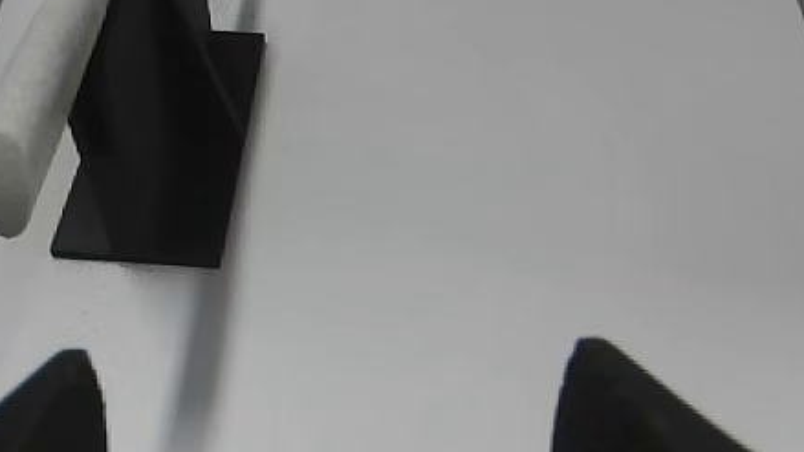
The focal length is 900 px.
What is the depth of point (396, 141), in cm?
46.2
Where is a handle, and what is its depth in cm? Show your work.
Pixel: (46, 52)
Endpoints: (5, 64), (77, 91)
Apparent size = sqrt((77 - 5)**2 + (91 - 64)**2) = 77 px
Physical size ~ 2.3 cm
Distance = focal length * physical size / apparent size = 900 * 2.3 / 77 = 26.9 cm
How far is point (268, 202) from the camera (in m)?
0.437
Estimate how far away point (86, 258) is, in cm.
41.6
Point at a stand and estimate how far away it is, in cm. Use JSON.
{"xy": [167, 101], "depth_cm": 40.6}
